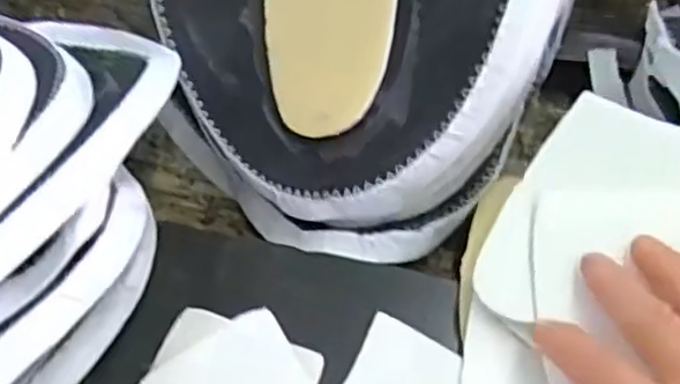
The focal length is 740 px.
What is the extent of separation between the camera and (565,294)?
0.316 meters

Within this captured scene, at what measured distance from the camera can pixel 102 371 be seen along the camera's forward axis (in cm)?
31.3

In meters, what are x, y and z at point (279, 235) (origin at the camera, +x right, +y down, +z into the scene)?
(-0.033, 0.024, 0.391)

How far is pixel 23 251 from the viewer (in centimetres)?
28.8

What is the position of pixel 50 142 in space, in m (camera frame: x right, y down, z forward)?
(-0.123, -0.020, 0.309)

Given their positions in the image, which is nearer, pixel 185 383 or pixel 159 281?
pixel 185 383

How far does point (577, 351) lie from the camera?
0.280m

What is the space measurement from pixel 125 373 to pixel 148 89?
0.133 metres

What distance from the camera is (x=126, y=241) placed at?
32.6 cm

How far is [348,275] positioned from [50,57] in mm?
176

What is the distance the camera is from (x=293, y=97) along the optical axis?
372mm

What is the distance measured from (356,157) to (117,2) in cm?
24.1

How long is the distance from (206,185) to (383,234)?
11.6 centimetres

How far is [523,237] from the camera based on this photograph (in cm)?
33.5

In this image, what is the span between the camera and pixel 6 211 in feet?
0.929

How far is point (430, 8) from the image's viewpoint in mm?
370

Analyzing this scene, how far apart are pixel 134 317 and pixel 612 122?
0.776 ft

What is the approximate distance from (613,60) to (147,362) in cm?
32.8

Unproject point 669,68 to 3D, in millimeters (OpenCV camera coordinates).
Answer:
(157, -57, 372)

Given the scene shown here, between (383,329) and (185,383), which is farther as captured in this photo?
(383,329)

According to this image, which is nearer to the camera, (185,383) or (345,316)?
(185,383)
